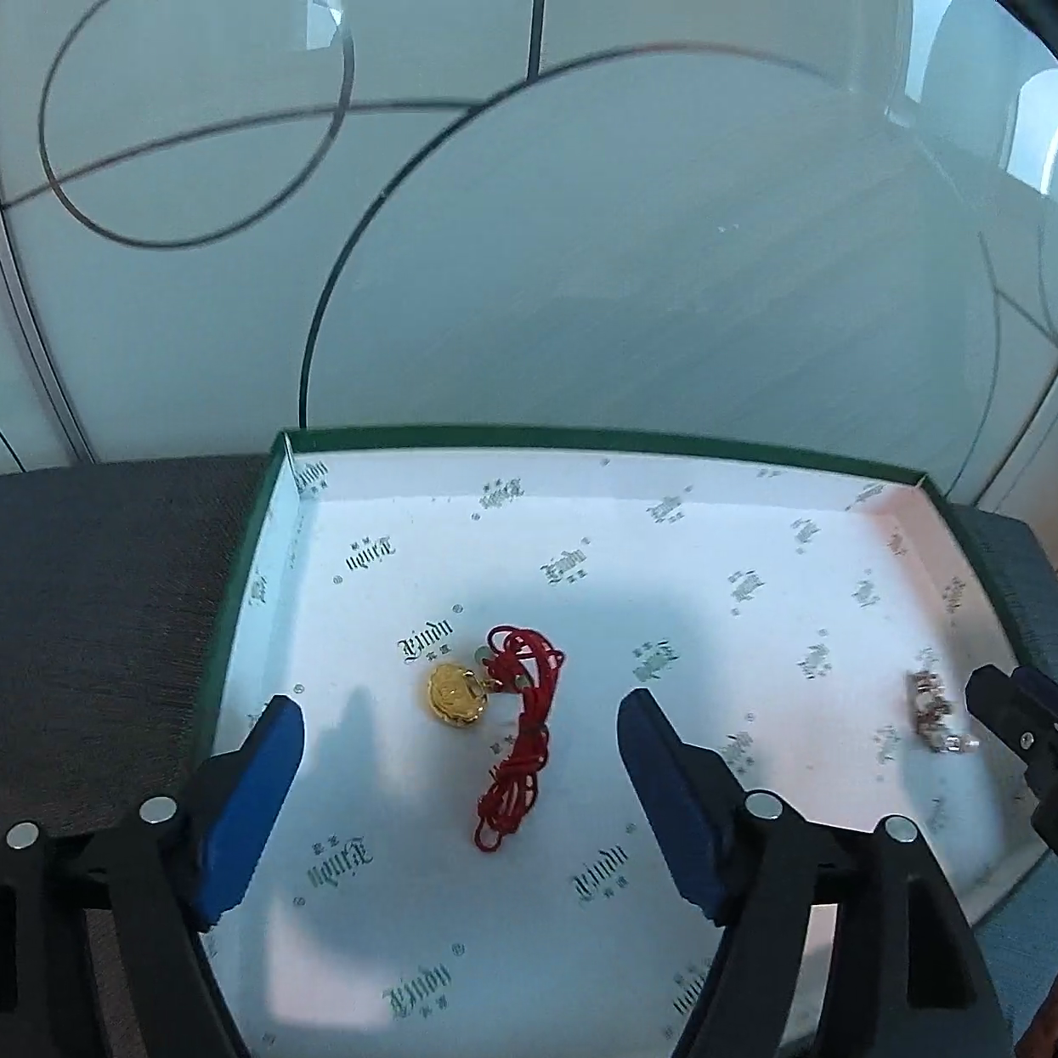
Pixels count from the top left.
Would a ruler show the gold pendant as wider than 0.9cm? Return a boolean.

True

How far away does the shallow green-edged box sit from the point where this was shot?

19.5cm.

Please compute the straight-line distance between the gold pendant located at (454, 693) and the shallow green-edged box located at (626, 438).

11.9cm.

